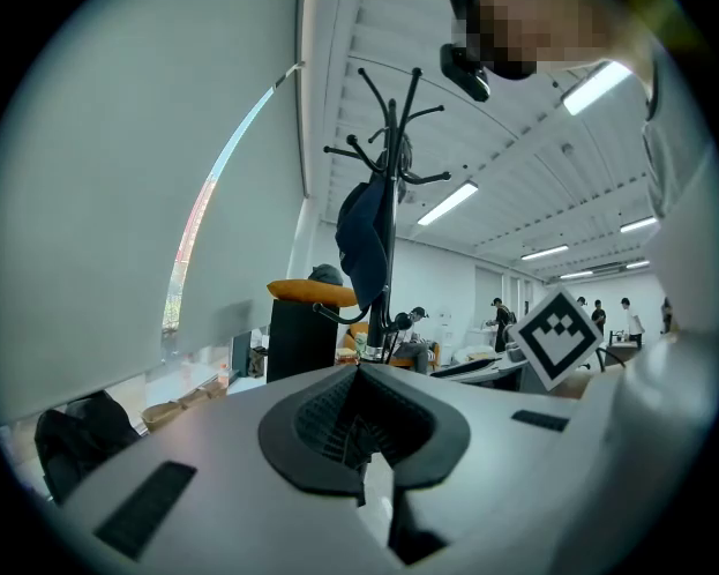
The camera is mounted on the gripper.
Find the depth of the point at (455, 255).
3.7m

Depth-wise, the point at (479, 207) or the point at (428, 234): which comes first?
The point at (479, 207)

What distance separates the point at (416, 211) from the camera?
2.8m

closer to camera: the point at (314, 193) or the point at (477, 334)?
The point at (314, 193)

Under 2m from the camera, the point at (399, 244)? Write 1 for yes and 0 for no.
0

How far is the point at (479, 207) away from the point at (428, 234)?
1.3m

Q: distance between the point at (455, 255) and the point at (399, 244)?
1.4m

